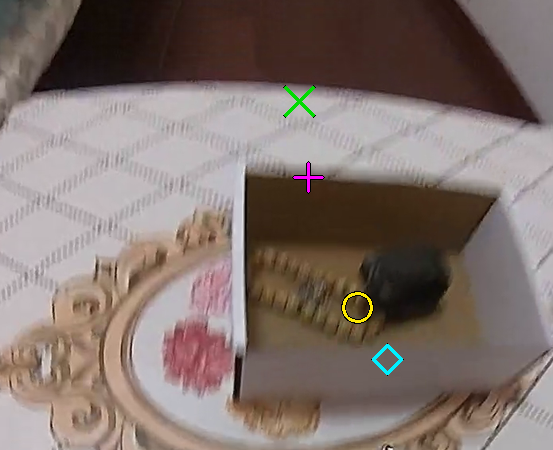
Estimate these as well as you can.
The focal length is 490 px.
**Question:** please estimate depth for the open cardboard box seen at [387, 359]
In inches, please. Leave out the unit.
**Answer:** 9.1

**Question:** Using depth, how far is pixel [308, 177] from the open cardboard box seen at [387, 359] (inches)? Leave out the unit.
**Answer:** 4.8

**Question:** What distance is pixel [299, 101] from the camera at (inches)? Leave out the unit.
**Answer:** 17.7

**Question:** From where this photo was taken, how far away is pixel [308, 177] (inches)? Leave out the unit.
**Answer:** 11.7

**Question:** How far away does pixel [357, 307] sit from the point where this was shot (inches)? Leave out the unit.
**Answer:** 12.5

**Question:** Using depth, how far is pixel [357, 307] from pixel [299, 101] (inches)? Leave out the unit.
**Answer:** 8.7

